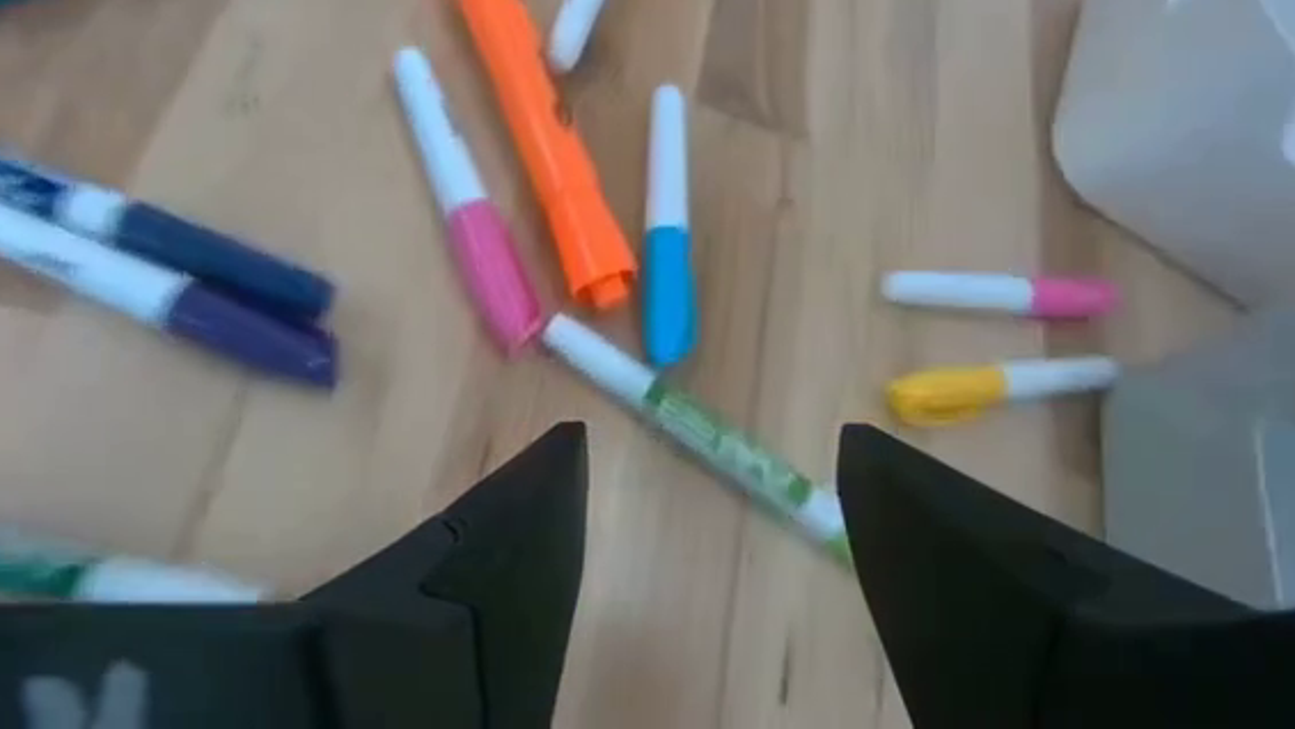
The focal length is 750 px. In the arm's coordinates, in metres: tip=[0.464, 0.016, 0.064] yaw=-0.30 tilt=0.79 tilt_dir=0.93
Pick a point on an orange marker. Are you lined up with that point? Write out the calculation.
Orange marker: pixel (528, 99)
Where the gripper would land, going straight down: (586, 512)
Error right in the image ≈ -0.023 m
Error up in the image ≈ 0.104 m
Image right, in the arm's axes = (cos(yaw), sin(yaw)) = (cos(-0.30), sin(-0.30)) = (0.955, -0.296)
Image up, in the arm's axes = (-sin(yaw), cos(yaw)) = (0.296, 0.955)
Move = error right × image right + error up × image up = -0.023 × (0.955, -0.296) + 0.104 × (0.296, 0.955) = (0.009, 0.106) m
Goal = tip + move = (0.464, 0.016) + (0.009, 0.106) = (0.473, 0.122) m
Distance to move = √(0.009² + 0.106²) = 0.106 m
Lined up (within 0.02 m)? 0.106 ≥ 0.02, so no
